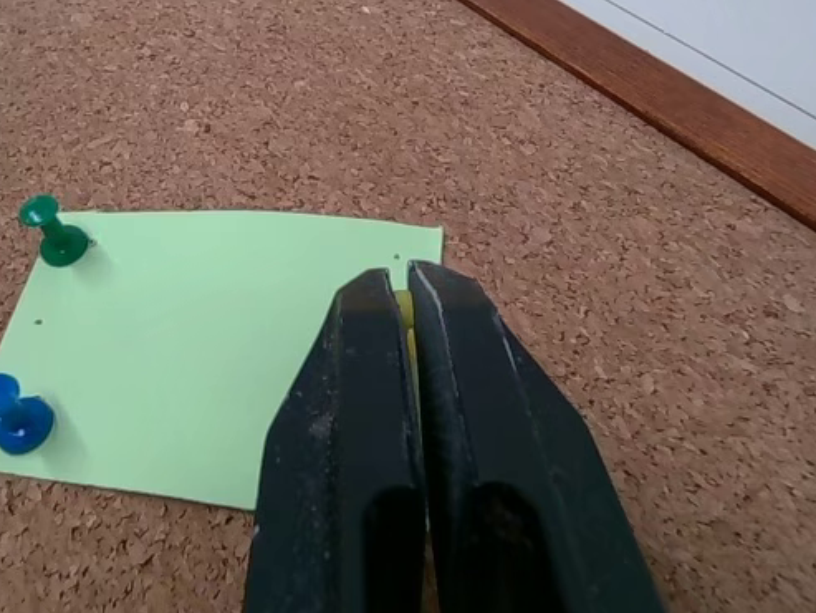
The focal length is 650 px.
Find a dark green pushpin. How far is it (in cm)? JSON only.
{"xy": [57, 236], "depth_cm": 11.9}
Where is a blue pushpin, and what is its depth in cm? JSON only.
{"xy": [14, 415], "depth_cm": 9.9}
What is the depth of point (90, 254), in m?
0.123
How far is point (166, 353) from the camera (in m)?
0.110
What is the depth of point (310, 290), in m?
0.117
